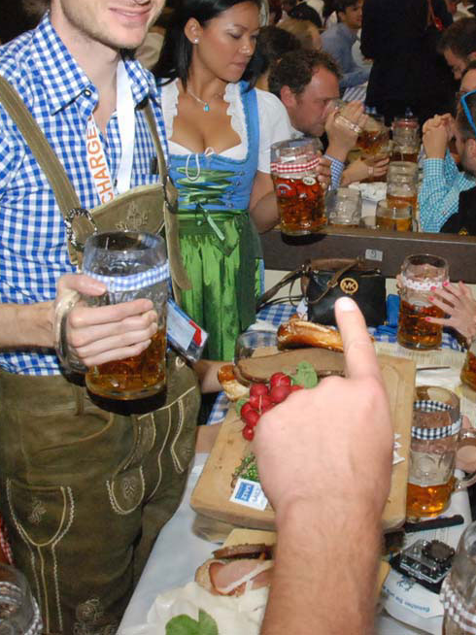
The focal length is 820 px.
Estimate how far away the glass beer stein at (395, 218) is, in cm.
342.0
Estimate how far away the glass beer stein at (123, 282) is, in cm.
144.5
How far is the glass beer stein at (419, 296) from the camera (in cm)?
223.2
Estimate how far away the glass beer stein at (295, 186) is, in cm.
251.0
